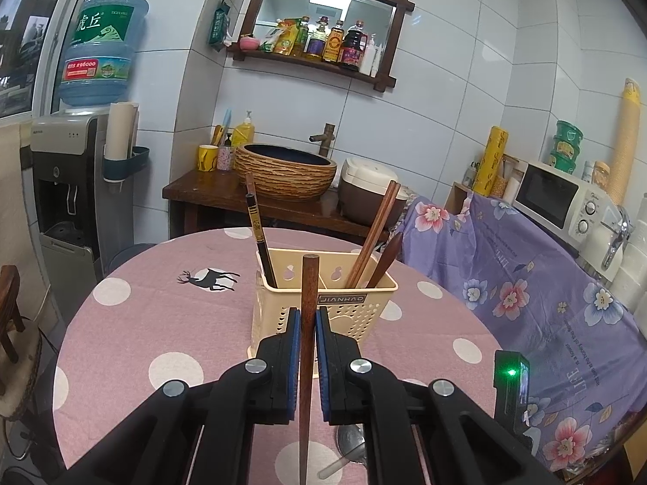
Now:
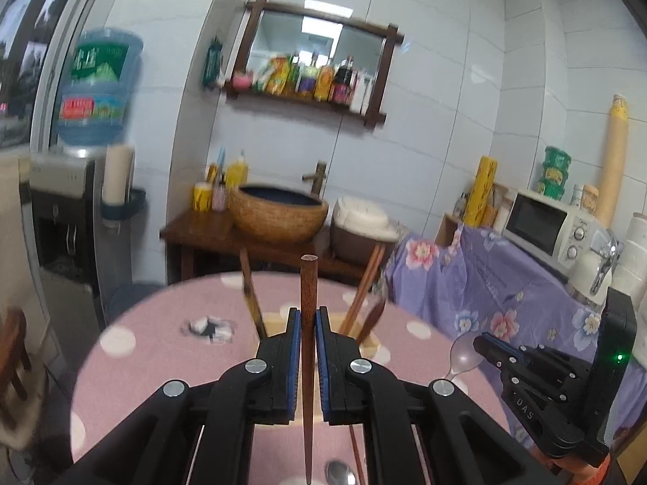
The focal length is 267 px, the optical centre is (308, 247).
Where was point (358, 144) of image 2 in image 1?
[367, 107]
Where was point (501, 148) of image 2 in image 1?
[512, 120]
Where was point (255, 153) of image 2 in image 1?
[262, 114]
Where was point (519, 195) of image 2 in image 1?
[530, 166]
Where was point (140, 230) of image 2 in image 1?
[143, 188]
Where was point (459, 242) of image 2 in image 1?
[469, 210]
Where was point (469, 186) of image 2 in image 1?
[479, 156]
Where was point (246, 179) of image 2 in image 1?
[252, 139]
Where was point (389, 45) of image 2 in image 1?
[399, 13]
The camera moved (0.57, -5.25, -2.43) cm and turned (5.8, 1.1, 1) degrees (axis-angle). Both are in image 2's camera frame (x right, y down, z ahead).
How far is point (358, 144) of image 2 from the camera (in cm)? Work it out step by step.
Match in image 1: (367, 107)
Lens distortion: too large to triangulate
Estimated depth ≈ 121.0 cm
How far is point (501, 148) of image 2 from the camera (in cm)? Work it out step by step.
Match in image 1: (512, 120)
Lens distortion: too large to triangulate
Estimated depth ≈ 112.8 cm
